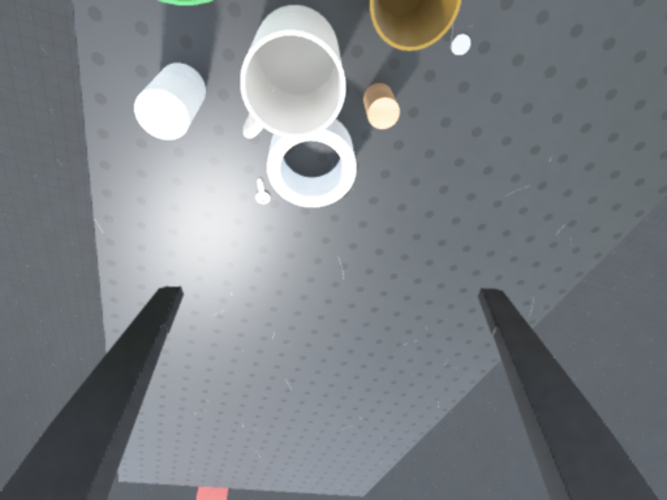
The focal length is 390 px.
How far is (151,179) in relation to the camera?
1.692 ft

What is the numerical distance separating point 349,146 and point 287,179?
0.090 metres

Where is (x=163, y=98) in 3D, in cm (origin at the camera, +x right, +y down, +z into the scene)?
(-16.0, -14.2, 36.9)

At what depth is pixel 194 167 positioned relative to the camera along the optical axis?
50.7 cm

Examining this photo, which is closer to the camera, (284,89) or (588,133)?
(284,89)

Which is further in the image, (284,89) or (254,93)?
(284,89)

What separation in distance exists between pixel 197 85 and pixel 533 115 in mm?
395

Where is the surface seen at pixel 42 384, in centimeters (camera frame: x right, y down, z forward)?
(-149.5, 69.2, 201.5)

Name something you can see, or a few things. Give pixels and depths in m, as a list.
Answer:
- mug [292,74]: 0.434 m
- cylinder [381,106]: 0.418 m
- key [262,193]: 0.534 m
- coin [460,44]: 0.424 m

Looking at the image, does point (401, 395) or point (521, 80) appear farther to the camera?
point (401, 395)

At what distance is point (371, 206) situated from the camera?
55.9cm

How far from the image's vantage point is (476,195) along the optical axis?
55.5 centimetres

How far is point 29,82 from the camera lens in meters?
1.063

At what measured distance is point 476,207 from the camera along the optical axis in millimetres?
569

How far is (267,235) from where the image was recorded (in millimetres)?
585

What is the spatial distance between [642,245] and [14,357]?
2.798m

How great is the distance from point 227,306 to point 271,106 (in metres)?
0.397

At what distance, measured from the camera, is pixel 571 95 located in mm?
467
